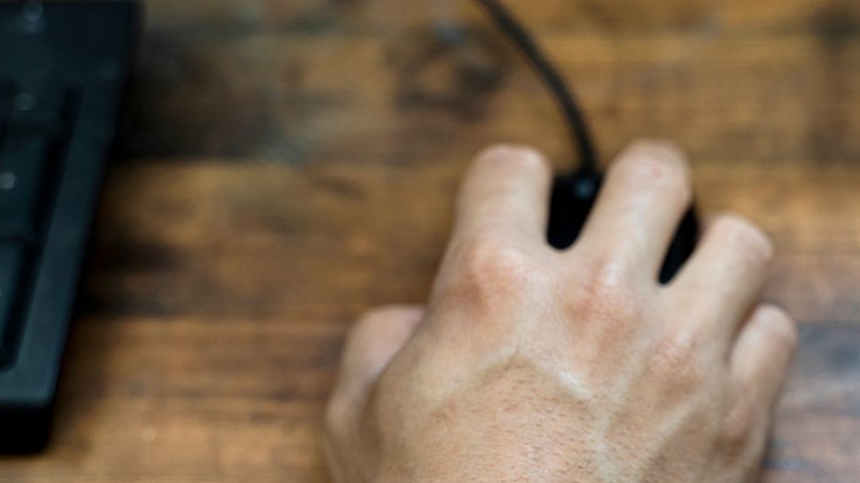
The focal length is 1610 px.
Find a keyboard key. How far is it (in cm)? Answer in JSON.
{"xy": [18, 188], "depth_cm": 48.1}
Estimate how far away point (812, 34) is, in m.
0.541
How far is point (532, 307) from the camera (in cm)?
44.8
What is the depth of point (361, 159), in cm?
52.4
